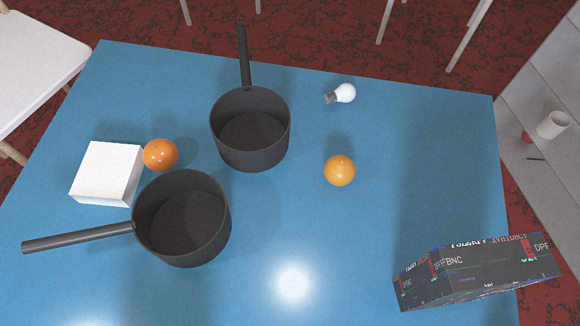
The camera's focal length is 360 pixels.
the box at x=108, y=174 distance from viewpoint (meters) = 0.73
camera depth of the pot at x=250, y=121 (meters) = 0.85
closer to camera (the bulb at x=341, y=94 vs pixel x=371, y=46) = bulb at x=341, y=94
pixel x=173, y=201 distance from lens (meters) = 0.75
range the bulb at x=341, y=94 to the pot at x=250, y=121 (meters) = 0.23
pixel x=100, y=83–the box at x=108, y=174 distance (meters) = 0.30
